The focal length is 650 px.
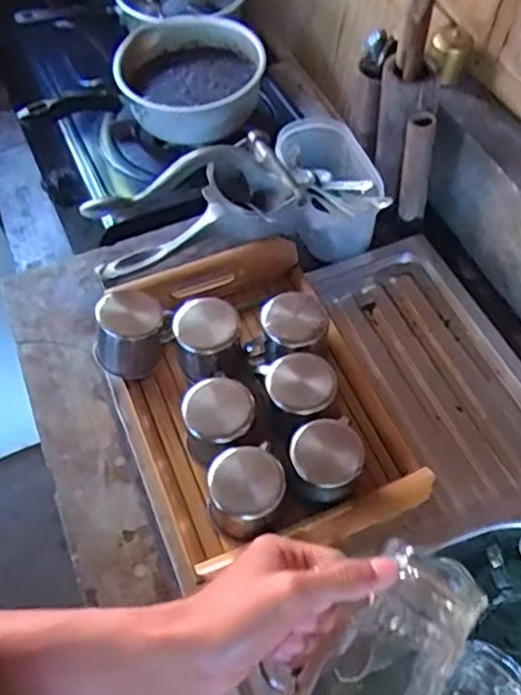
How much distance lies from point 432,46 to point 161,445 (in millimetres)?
532

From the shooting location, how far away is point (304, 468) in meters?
0.549

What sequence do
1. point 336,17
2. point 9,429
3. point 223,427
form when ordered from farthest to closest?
point 9,429 → point 336,17 → point 223,427

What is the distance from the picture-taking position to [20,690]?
1.151 ft

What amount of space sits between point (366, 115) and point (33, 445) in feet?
3.889

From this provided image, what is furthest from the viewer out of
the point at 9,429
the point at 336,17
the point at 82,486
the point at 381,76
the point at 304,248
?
the point at 9,429

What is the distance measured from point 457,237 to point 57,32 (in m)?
0.808

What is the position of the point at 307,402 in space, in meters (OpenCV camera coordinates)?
(0.043, 0.050, 0.584)

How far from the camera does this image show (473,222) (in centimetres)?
73.4

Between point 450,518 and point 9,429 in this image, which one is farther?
point 9,429

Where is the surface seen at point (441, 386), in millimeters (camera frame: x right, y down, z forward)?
(190, 42, 677)

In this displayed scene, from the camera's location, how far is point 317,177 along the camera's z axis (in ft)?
2.710

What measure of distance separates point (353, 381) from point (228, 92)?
0.460 meters

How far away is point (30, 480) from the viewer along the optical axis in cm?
158.2

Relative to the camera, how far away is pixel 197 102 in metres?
0.884

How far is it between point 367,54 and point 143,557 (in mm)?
585

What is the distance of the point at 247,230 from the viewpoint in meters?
0.731

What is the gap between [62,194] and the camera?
0.946 m

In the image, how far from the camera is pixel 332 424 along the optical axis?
0.560 meters

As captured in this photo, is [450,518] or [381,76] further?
[381,76]

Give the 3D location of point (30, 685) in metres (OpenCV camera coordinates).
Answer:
(-0.126, 0.185, 0.349)

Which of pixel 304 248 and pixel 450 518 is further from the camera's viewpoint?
pixel 304 248

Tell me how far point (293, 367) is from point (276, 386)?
0.024 m
